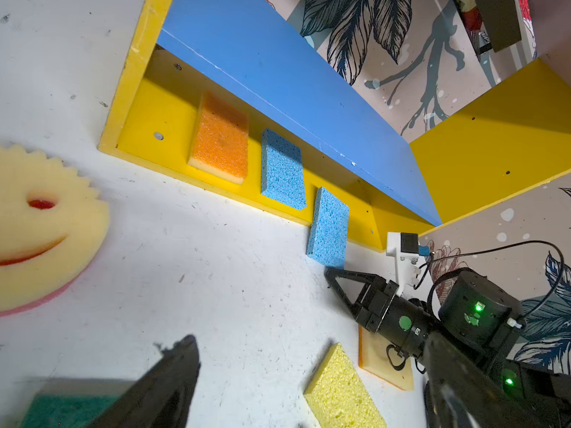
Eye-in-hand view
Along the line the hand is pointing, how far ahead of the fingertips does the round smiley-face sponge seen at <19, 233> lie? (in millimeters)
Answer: 70 millimeters
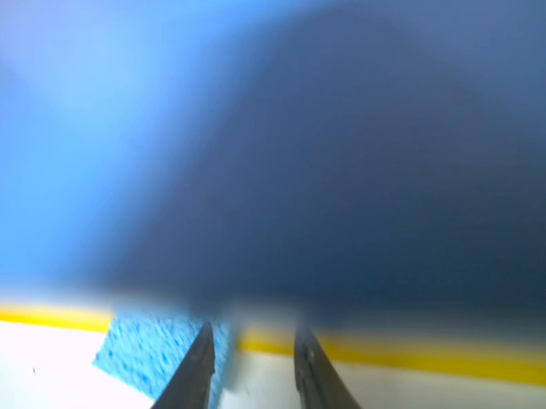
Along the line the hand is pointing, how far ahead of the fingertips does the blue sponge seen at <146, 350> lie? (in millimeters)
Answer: 17 millimeters
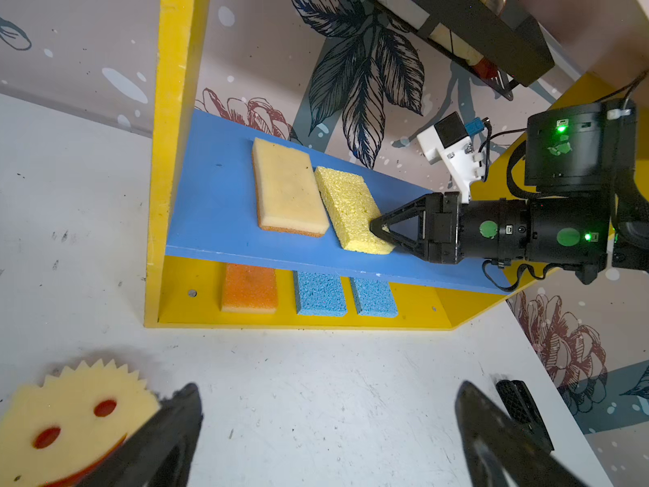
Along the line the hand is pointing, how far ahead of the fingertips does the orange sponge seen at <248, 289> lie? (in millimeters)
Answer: 227 millimeters
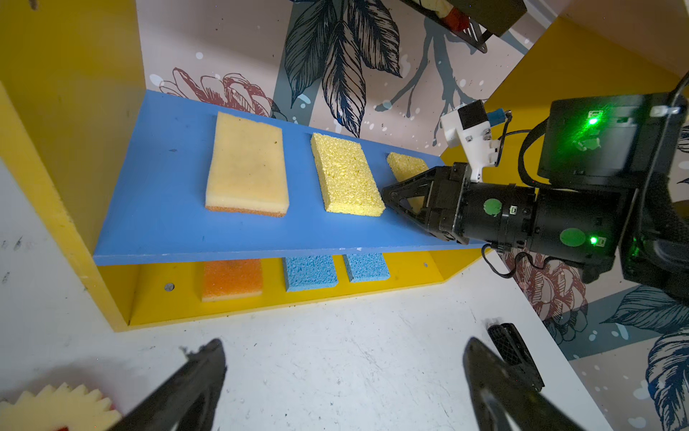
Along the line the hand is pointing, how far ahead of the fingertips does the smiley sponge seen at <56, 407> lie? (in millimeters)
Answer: 43 millimeters
